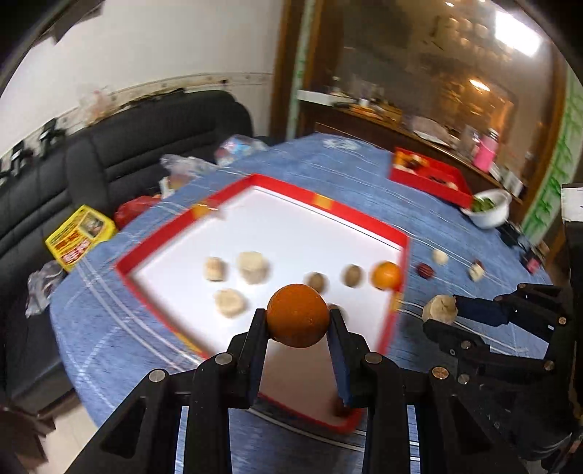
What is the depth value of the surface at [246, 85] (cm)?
115.7 cm
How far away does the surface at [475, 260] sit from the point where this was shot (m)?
0.318 m
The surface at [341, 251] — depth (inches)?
11.0 in
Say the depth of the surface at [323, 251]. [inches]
10.7 in
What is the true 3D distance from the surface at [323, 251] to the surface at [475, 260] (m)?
0.308 m
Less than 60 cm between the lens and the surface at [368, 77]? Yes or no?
no
